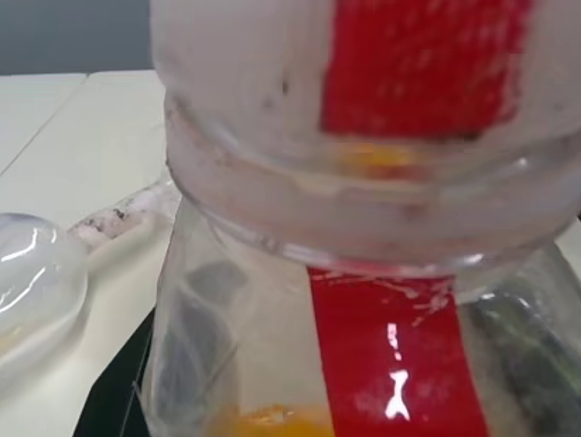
- Work out how far the spot at pixel (54, 402) is from the camera's viewpoint.
- 9.4 in
- So how far away from us is the spot at pixel (448, 34) in this picture?
- 2.9 in
- Tell me the distance between the camera and the spot at pixel (110, 211).
- 10.8 in
